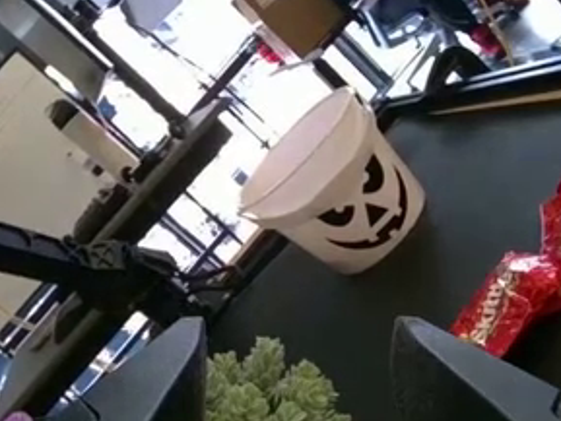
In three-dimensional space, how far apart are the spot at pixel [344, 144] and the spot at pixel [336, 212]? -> 0.057 m.
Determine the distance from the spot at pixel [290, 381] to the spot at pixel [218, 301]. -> 0.455 m.
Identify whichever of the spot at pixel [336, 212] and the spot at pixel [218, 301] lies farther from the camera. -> The spot at pixel [218, 301].
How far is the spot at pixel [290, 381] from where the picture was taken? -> 0.320 m.
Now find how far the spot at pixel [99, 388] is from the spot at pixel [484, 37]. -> 3.301 m.
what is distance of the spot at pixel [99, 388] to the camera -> 0.074 m.
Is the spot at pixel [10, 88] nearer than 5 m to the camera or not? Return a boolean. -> True
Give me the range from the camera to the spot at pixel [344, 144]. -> 0.526 m.
